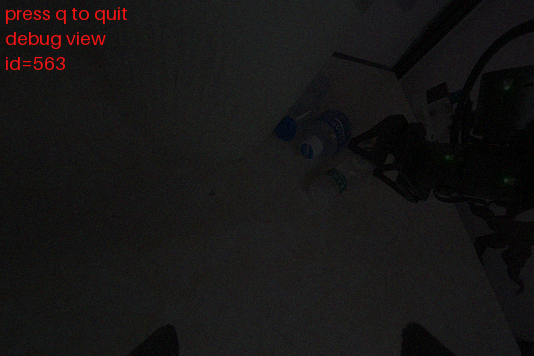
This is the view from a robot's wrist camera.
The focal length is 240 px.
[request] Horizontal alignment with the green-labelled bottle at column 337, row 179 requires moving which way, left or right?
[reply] Right.
